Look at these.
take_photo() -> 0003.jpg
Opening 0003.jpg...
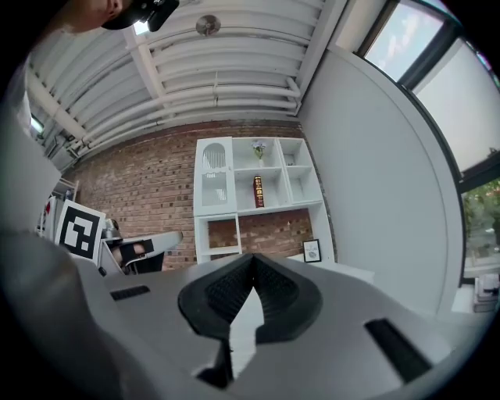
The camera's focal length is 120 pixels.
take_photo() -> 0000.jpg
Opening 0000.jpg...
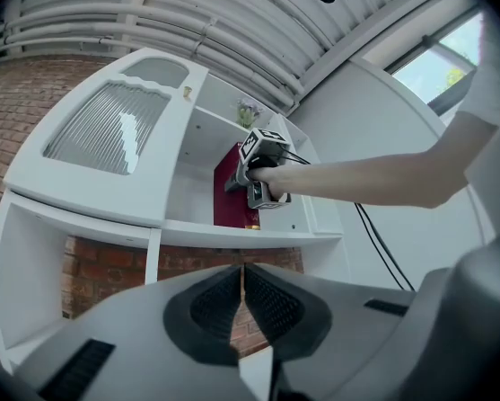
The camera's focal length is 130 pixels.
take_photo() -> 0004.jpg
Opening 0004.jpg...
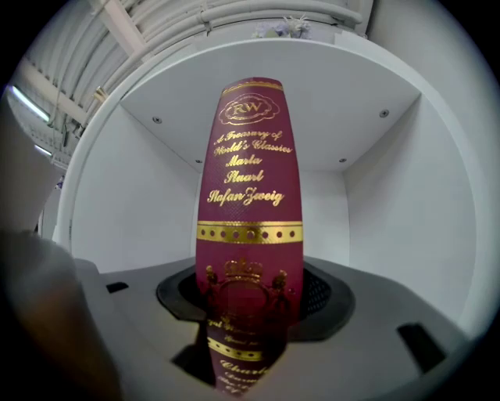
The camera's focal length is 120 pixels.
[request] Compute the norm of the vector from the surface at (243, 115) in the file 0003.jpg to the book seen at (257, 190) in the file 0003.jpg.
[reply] Around 45.9 inches, point to point.
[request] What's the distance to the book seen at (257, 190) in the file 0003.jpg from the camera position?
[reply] I'd say 36.2 inches.
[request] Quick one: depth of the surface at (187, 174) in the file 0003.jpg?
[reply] Close to 45.1 inches.
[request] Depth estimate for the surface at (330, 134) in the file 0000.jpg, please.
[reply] Close to 37.7 inches.
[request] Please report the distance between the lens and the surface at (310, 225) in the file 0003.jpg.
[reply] Looks like 44.7 inches.
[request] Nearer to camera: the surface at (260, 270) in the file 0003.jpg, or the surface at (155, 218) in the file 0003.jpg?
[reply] The surface at (260, 270) in the file 0003.jpg is closer.
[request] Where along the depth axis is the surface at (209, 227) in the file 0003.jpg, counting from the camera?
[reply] Looks like 40.7 inches.
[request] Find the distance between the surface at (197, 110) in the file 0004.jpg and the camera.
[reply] It's about 4.8 inches away.
